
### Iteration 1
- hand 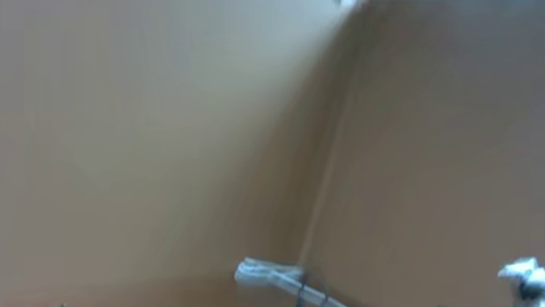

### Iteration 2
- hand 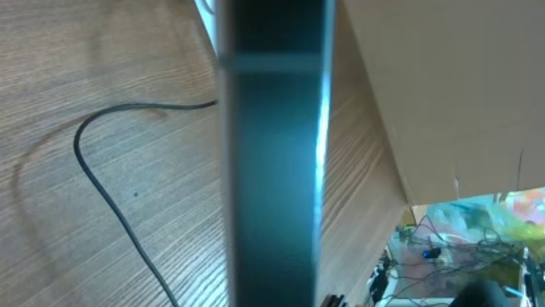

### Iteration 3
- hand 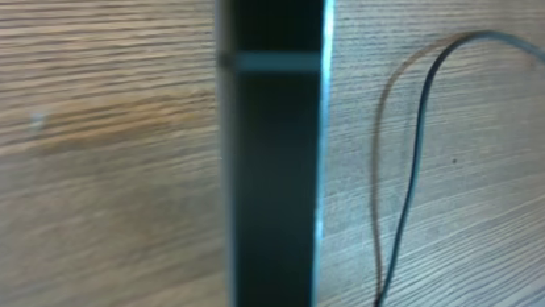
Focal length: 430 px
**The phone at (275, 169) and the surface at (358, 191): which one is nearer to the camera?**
phone at (275, 169)

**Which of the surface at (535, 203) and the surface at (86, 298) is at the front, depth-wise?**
surface at (86, 298)

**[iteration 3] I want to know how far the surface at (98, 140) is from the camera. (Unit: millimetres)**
165

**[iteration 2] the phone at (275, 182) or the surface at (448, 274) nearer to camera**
phone at (275, 182)

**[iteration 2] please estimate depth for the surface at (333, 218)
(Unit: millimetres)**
660

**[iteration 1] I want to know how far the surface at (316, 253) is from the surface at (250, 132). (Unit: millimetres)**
401

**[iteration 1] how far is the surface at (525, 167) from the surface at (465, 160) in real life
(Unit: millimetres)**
119

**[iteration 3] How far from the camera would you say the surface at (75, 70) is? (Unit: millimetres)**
154

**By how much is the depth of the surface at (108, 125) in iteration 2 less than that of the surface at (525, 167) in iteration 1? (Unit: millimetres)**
465

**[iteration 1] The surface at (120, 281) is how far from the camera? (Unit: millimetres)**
771

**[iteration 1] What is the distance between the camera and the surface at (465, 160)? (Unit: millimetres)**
924

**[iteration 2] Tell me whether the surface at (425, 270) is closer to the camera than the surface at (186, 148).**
no

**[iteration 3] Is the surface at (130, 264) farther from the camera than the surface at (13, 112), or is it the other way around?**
surface at (130, 264)

